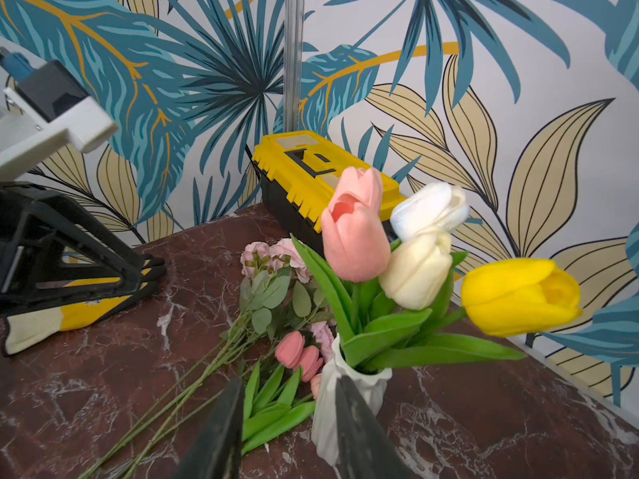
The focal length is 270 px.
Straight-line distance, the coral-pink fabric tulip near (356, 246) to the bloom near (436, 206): 60 mm.
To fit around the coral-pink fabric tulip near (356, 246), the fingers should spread 28 mm.
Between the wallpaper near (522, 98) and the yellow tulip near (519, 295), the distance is 411 mm.
